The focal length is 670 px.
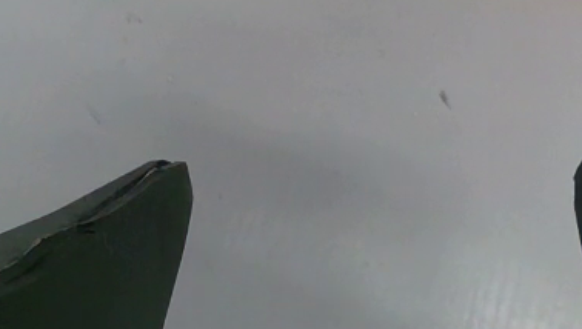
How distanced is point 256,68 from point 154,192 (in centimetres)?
14.1

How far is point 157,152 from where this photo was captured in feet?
0.869

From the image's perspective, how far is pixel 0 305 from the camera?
0.085 meters

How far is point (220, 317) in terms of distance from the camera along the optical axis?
25.3cm

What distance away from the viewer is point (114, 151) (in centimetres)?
26.6

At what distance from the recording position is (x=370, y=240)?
0.253 metres

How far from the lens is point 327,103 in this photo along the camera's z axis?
0.262 metres

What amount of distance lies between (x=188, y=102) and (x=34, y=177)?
6.3cm

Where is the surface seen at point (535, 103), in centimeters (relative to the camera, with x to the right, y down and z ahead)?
(9.8, -2.4, 25.6)

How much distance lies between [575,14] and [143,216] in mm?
209

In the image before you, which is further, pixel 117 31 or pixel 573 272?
pixel 117 31

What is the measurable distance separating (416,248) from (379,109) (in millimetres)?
55

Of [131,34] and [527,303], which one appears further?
[131,34]

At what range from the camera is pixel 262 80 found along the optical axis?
0.266m

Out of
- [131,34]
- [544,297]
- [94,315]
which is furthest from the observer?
[131,34]

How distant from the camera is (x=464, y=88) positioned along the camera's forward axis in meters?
0.259

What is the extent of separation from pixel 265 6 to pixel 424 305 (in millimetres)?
133

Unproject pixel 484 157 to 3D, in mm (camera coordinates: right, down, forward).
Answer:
(76, -2, 255)

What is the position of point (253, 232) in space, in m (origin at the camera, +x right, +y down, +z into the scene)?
(-0.013, 0.026, 0.257)

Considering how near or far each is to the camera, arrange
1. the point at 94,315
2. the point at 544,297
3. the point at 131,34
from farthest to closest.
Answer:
1. the point at 131,34
2. the point at 544,297
3. the point at 94,315

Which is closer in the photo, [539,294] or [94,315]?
[94,315]

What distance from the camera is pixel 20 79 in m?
0.273

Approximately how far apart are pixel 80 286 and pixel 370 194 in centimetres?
16.3
